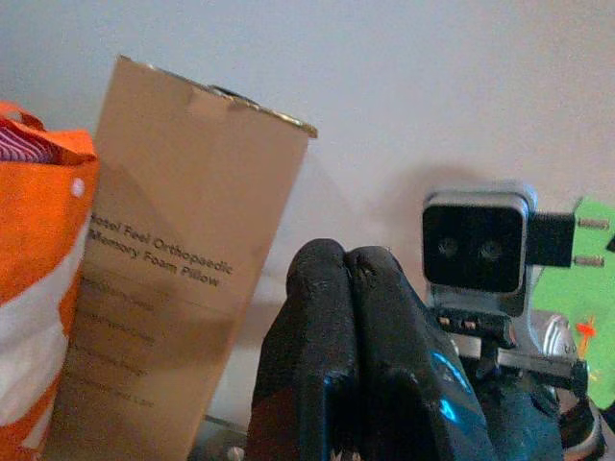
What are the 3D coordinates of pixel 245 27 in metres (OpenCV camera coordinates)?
(-0.080, -0.250, 0.482)

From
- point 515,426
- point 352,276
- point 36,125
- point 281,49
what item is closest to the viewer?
point 352,276

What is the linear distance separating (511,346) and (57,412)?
427mm

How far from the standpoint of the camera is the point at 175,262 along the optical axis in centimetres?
35.7

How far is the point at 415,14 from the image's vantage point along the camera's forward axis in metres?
0.500

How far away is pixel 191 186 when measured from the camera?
0.343m

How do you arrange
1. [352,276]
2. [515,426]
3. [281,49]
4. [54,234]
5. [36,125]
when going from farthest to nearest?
1. [281,49]
2. [36,125]
3. [54,234]
4. [515,426]
5. [352,276]

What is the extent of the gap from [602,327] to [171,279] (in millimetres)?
632

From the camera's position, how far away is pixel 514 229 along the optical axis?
0.517ft

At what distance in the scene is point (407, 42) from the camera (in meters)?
0.504

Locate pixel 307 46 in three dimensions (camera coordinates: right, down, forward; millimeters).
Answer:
(-2, -232, 494)

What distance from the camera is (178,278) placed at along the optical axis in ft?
1.182

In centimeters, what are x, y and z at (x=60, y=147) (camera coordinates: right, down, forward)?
(-18.6, -6.1, 28.9)

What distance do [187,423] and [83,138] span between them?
0.288 m

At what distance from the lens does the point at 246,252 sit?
14.12 inches

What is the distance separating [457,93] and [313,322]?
535 millimetres

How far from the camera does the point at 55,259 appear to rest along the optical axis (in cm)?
25.4

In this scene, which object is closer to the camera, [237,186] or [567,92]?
[237,186]

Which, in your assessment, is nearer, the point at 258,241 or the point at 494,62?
the point at 258,241

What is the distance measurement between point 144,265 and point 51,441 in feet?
0.705

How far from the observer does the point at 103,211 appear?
345mm

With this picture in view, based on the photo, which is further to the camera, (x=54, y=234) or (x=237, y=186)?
(x=237, y=186)

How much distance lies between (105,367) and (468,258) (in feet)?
1.180
